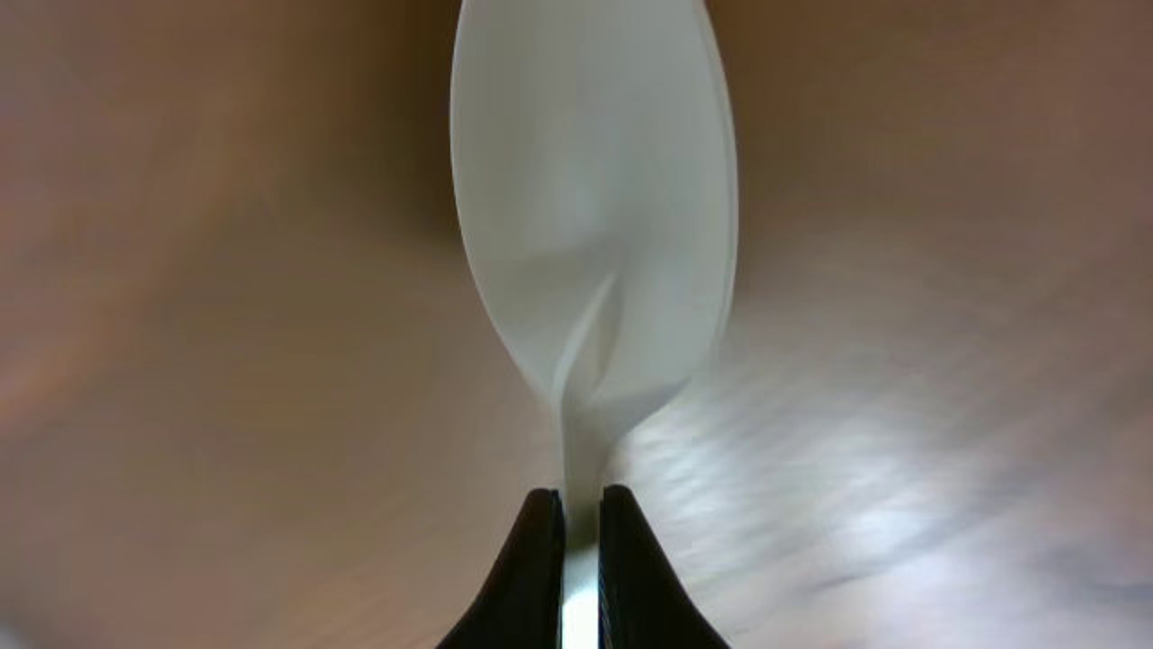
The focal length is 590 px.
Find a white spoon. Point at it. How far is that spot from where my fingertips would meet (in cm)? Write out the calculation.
Where the fingertips would meet: pixel (569, 536), depth ≈ 9.5 cm
White spoon: pixel (595, 152), depth ≈ 12.4 cm
Forward = object depth − fingertip depth = 12.4 − 9.5 = 2.9 cm
Right of the fingertips ≈ 0.5 cm
Down from the fingertips ≈ -7.1 cm
Straight-line distance = √(forward² + right² + down²) = √(2.9² + 0.5² + (-7.1)²) = 7.7 cm
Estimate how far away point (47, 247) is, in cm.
15.5
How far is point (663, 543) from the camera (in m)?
0.151
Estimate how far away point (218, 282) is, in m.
0.149
